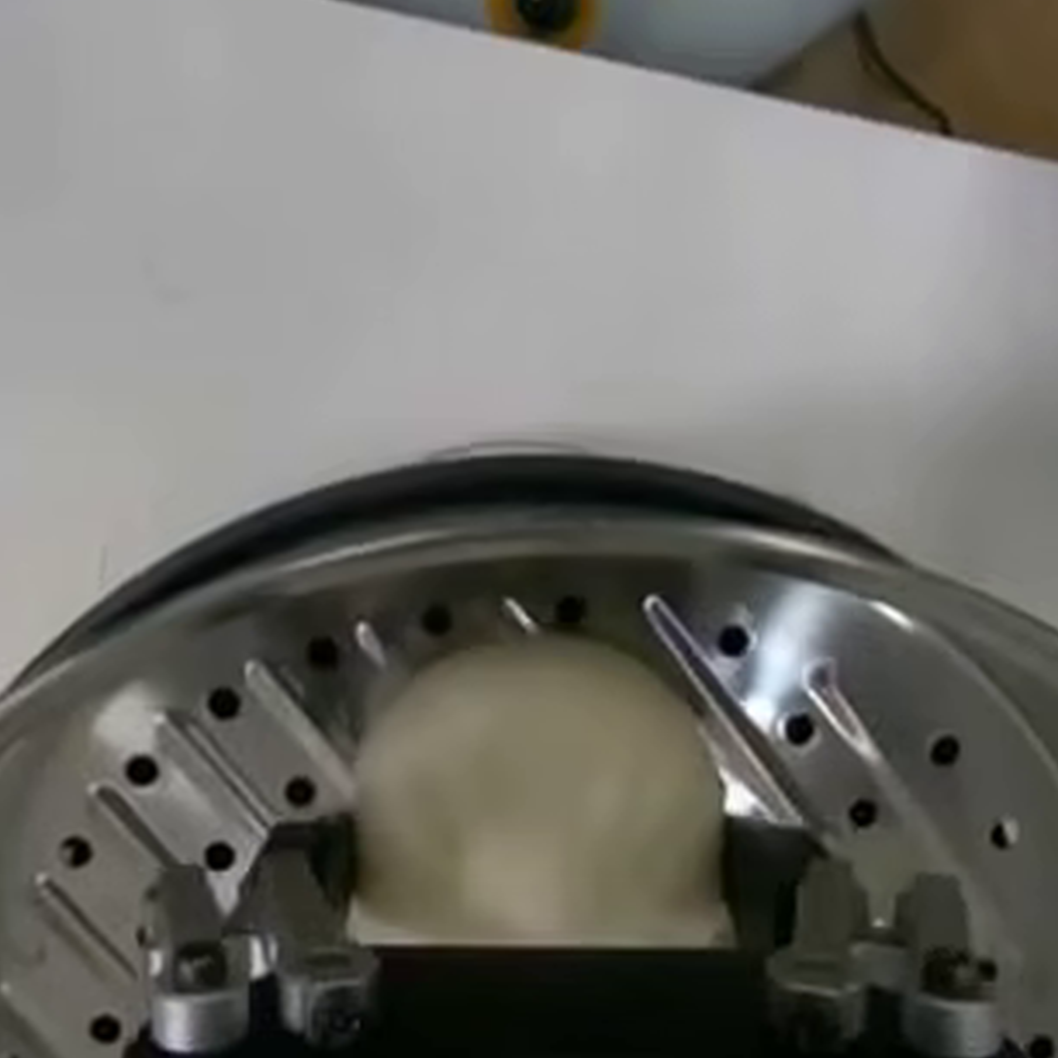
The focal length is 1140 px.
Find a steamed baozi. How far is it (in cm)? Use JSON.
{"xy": [534, 790], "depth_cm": 22.1}
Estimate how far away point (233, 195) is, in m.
0.356
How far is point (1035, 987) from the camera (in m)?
0.260
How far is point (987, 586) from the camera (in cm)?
39.5
